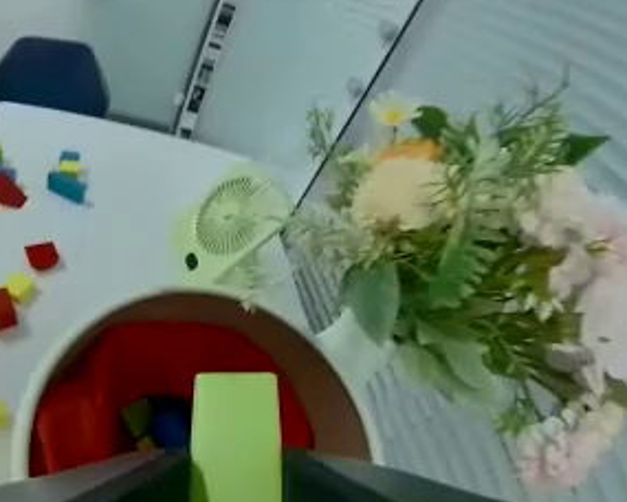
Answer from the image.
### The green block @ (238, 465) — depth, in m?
0.098 m

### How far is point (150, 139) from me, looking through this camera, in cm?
63.9 cm

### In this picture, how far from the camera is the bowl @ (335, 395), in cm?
19.7 cm

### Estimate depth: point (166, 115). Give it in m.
2.277 m

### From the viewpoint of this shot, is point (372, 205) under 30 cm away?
yes

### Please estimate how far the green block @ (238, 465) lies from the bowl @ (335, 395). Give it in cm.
10.7 cm

